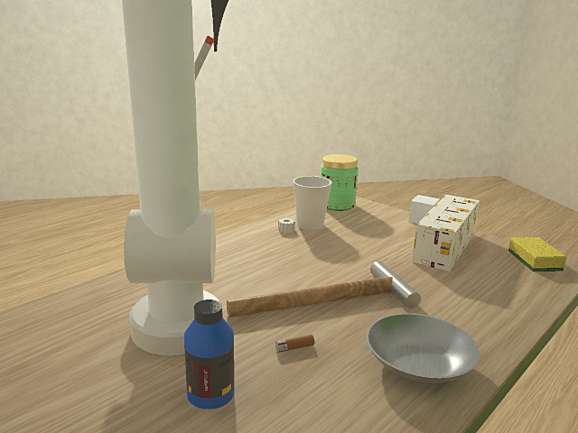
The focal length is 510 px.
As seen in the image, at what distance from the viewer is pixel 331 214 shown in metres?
1.135

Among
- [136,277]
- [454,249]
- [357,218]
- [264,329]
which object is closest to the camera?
[136,277]

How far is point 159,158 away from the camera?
0.567m

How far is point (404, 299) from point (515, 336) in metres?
0.155

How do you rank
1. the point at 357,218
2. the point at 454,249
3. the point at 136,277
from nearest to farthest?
the point at 136,277
the point at 454,249
the point at 357,218

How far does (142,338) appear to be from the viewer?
0.639 meters

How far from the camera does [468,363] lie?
24.34 inches

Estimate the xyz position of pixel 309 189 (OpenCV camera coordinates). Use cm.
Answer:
(4.0, -5.2, 100.3)

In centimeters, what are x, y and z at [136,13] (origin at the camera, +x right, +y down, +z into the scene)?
(-15.4, -20.5, 51.1)

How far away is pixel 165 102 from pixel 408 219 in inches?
27.25

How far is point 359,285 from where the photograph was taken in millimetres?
783

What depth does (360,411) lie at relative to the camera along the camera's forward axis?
562 millimetres

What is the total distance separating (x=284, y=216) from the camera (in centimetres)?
111.6

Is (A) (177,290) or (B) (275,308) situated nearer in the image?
(A) (177,290)

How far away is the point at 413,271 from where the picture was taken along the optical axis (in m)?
0.883

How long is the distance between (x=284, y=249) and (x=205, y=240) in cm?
35.9

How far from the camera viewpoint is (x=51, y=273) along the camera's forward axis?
2620mm

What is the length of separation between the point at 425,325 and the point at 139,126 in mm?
446

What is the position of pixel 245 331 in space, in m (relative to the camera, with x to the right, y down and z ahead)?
(-0.060, 0.158, 0.698)

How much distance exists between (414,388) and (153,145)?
41.0 centimetres

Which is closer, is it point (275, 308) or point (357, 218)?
point (275, 308)

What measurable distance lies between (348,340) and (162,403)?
25.6 centimetres

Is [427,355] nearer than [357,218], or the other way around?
[427,355]
